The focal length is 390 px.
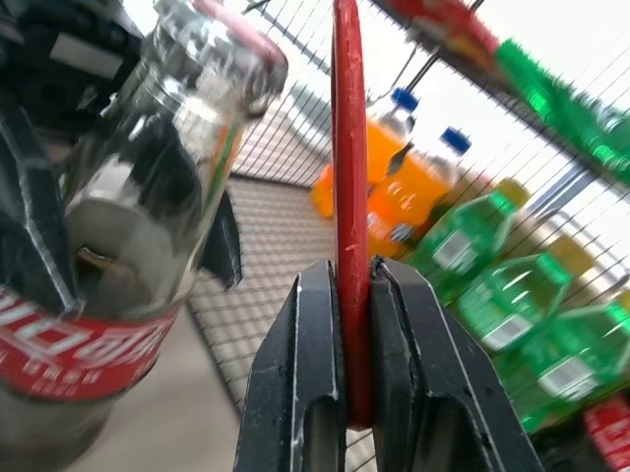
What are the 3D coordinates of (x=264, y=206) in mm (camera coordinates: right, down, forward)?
(-49, -27, 384)

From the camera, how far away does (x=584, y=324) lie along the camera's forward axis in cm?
28.0

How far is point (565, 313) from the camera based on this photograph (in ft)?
0.95

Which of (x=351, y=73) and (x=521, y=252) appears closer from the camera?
(x=351, y=73)

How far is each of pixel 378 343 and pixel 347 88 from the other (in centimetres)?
4.7

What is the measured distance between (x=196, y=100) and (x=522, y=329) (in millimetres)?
277

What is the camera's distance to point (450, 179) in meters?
0.37

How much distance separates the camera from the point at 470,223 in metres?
0.33

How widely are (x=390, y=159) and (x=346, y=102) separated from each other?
1.092 feet

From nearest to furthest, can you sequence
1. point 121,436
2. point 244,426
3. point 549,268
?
point 244,426 → point 121,436 → point 549,268

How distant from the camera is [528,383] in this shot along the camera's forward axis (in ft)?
0.98

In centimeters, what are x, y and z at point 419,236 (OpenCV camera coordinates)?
(10.4, 0.2, 38.0)

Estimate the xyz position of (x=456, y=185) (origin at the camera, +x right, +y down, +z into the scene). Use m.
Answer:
(0.137, -0.047, 0.373)

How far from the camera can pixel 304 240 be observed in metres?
0.38

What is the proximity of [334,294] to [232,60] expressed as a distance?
6.8cm

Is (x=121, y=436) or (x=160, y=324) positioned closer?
(x=160, y=324)

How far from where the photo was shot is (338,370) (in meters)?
0.06

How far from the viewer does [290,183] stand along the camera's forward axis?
449 millimetres

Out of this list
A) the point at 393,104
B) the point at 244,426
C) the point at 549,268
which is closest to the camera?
the point at 244,426

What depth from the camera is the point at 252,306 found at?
0.916ft

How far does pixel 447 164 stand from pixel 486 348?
0.557 feet

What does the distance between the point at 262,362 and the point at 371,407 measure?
0.070 feet
